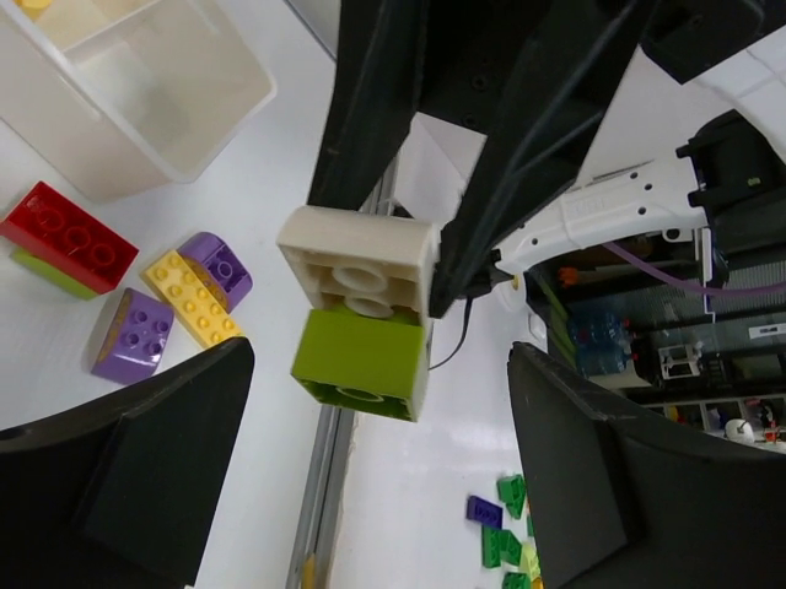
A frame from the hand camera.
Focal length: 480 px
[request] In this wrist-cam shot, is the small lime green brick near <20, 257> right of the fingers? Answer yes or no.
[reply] No.
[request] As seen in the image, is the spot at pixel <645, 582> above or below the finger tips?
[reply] In the image, the spot at pixel <645, 582> is below the finger tips.
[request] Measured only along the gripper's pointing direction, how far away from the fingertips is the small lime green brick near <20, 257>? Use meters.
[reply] About 0.112 meters along the axis.
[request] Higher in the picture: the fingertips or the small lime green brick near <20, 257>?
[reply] The small lime green brick near <20, 257> is higher in the picture.
